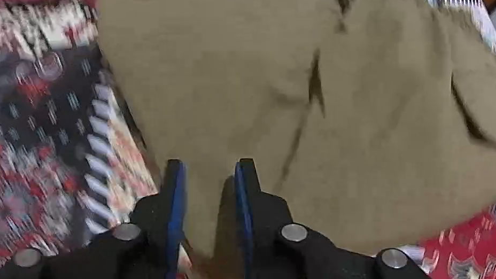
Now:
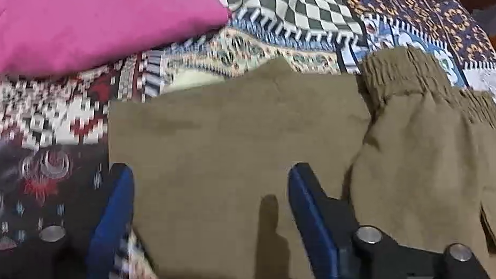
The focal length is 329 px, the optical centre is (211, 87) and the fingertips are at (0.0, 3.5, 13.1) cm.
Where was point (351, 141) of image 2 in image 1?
[320, 26]
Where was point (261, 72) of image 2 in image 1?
out of view
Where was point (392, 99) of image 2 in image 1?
out of view
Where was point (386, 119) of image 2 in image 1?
[353, 9]
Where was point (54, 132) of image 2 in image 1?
[48, 39]
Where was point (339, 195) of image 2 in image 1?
[308, 67]
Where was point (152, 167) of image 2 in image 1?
[135, 31]
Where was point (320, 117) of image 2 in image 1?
[290, 6]
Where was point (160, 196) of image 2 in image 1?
[139, 56]
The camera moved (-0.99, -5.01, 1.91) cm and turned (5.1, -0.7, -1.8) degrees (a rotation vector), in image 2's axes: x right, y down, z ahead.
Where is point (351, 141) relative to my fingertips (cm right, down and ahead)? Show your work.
Same point in image 1: (320, 26)
Lens distortion: too large to triangulate
Estimated depth ≈ 17.7 cm
Right of the camera ≈ 8.2 cm
Down from the camera ≈ 3.2 cm
From the fingertips = (right, down, depth) − fingertips = (8.2, 3.2, 17.7) − (0.0, 3.5, 13.1) = (8.2, -0.3, 4.6) cm
Between the fingers? no
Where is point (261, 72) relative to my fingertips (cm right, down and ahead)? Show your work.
Same point in image 1: out of view, so can't triangulate
Estimated depth ≈ 19.9 cm
Right of the camera = (x − centre x) × depth / focal length = (261 − 211) × 19.9 / 329 = 3.0 cm
Down from the camera = (y − centre y) × depth / focal length = (72 − 87) × 19.9 / 329 = -0.9 cm
From the fingertips = (right, down, depth) − fingertips = (3.0, -0.9, 19.9) − (0.0, 3.5, 13.1) = (3.0, -4.4, 6.8) cm
Between the fingers? no
